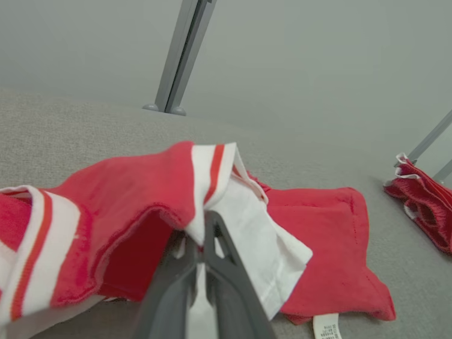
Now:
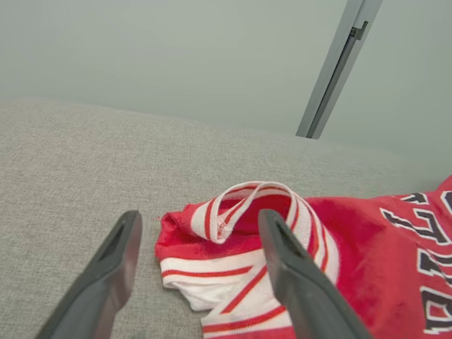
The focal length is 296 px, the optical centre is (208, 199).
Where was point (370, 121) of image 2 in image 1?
[226, 89]
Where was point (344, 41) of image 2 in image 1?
[195, 3]
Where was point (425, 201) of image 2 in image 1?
moved
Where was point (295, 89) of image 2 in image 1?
[147, 51]
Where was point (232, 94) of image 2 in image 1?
[74, 52]
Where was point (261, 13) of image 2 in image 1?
out of view
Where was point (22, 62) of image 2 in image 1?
out of view
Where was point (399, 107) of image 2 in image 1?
[251, 76]
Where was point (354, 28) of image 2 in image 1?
out of view
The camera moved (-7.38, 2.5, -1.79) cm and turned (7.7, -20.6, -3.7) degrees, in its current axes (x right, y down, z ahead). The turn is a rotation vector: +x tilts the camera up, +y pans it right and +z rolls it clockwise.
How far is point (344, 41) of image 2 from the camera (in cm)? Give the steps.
In image 1: (195, 3)
Lens distortion: too large to triangulate
Estimated depth: about 59.1 cm
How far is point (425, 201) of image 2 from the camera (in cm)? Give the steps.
In image 1: it moved, so can't triangulate
Estimated depth: about 21.7 cm
